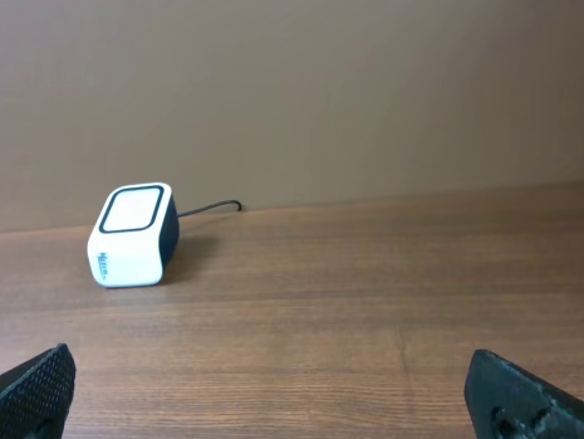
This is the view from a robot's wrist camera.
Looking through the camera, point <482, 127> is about 58.6 cm away.
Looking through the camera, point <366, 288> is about 43.4 cm away.
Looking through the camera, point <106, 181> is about 63.8 cm away.
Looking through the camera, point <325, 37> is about 53.8 cm away.
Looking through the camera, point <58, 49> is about 55.1 cm away.
